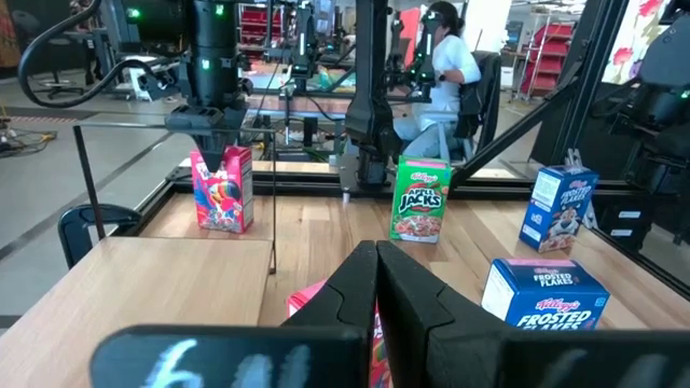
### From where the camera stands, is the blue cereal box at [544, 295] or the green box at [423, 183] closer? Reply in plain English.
In the comparison between the blue cereal box at [544, 295] and the green box at [423, 183], the closer to the camera is the blue cereal box.

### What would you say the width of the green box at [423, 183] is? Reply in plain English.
In reality, the green box at [423, 183] is 7.2 centimeters wide.

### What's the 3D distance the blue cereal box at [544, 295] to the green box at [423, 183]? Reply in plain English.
The 3D distance between the blue cereal box at [544, 295] and the green box at [423, 183] comes to 26.1 centimeters.

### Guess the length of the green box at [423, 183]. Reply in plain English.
Tip to tip, the green box at [423, 183] measures about 12.6 centimeters.

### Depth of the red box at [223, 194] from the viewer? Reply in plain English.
From where the picture was taken, the red box at [223, 194] is about 49.8 centimeters away.

